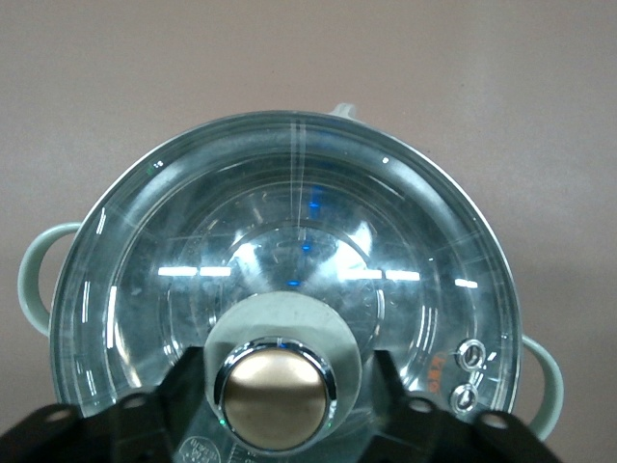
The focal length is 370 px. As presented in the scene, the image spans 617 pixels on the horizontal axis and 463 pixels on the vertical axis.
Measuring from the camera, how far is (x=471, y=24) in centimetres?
32.1

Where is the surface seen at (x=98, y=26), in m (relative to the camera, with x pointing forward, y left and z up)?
(0.323, 0.186, 0.183)

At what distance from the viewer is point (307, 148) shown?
0.189 m

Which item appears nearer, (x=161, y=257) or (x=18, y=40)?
(x=161, y=257)

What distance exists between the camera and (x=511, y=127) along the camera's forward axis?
32.3 cm

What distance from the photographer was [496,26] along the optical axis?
321 millimetres

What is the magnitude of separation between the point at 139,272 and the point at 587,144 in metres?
0.368

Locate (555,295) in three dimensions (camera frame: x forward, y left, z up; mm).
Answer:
(326, -215, -53)

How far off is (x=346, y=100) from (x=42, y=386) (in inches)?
14.67

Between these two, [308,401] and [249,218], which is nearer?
[308,401]

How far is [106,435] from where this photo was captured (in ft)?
0.336

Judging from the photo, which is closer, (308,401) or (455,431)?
(455,431)

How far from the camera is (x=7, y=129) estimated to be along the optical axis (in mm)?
327

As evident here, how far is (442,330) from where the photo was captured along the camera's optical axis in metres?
0.197

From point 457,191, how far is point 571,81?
0.233m

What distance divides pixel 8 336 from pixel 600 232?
0.534m

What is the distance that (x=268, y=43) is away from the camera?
32.3 centimetres

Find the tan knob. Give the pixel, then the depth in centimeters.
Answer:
(276,394), 13.0 centimeters
